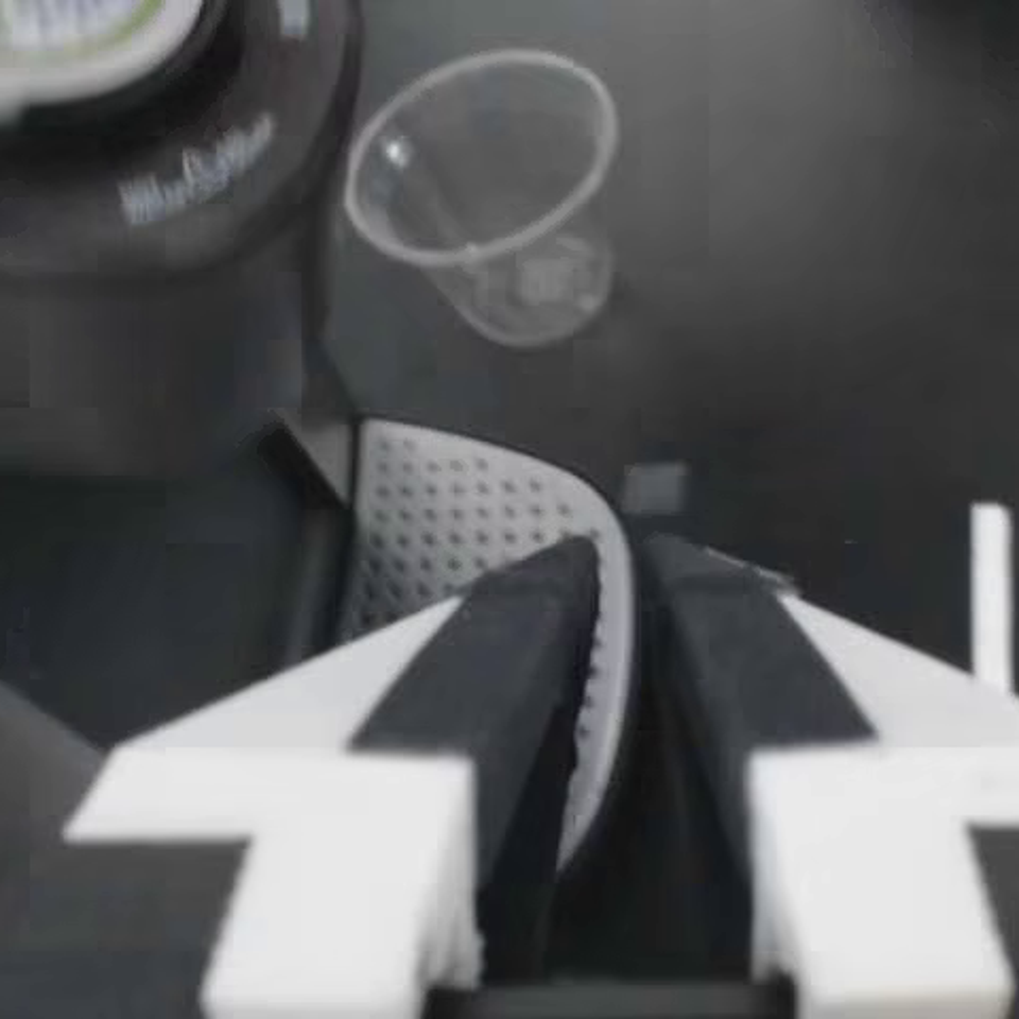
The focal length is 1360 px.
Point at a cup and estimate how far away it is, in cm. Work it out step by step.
Pixel: (476, 175)
Endpoints: (475, 328), (487, 54)
Size in the image = √((487 − 475)² + (328 − 54)²) = 274 px
True size ≈ 10.1 cm
Distance = focal length × true size ÷ size in the image = 1360 × 10.1 ÷ 274 = 50.1 cm
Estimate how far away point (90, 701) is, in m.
0.340
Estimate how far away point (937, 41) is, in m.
0.541
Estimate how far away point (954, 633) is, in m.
0.409
